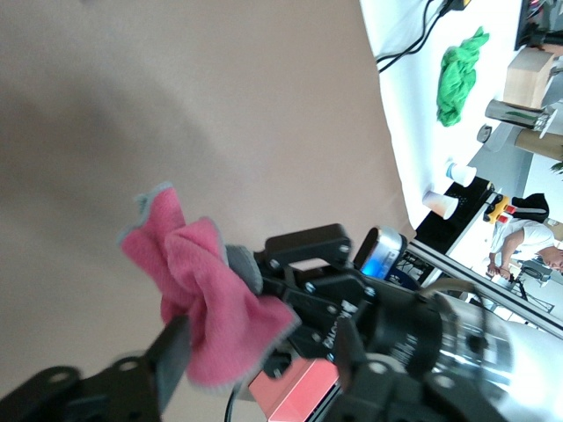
the cloth @ <207, 300> depth value - 192 mm.
the point at <481, 340> vs the point at <118, 42> nearer - The point at <481, 340>.
depth to the point at <233, 97> - 478 mm.
sensor-to-point at <97, 309> distance - 481 mm.
camera depth of the point at <302, 34> - 507 mm.
the point at <76, 125> z distance from camera - 365 mm.
